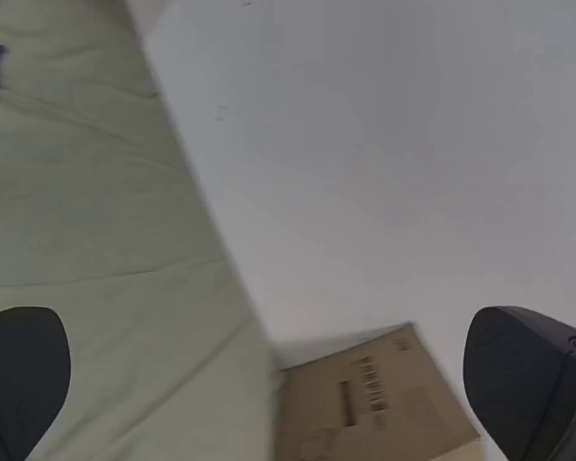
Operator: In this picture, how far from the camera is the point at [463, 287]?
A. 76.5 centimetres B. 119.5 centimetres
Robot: B.
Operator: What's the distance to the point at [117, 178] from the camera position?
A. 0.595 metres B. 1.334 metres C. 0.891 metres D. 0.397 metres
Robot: A.
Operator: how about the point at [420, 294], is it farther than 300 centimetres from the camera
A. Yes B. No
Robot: B.
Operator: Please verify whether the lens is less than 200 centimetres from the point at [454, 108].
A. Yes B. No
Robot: A.
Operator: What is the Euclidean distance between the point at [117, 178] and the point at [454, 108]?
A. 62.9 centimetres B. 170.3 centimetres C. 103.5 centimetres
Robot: C.
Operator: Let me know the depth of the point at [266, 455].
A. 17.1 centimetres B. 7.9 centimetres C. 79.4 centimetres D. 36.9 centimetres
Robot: C.
